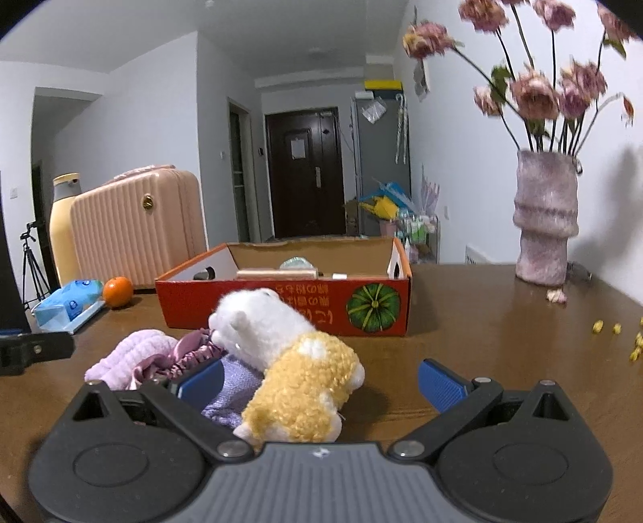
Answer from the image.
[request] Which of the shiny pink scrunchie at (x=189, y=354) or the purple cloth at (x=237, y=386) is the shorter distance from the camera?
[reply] Going with the purple cloth.
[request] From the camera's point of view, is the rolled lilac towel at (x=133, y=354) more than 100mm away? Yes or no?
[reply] yes
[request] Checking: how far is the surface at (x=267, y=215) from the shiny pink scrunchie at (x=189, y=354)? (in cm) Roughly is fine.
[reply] About 456cm.
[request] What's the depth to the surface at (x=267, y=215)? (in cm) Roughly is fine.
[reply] Estimated at 457cm.
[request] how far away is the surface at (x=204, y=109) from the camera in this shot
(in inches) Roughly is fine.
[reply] It's about 94in away.
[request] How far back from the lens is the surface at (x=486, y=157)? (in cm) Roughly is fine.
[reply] Estimated at 103cm.
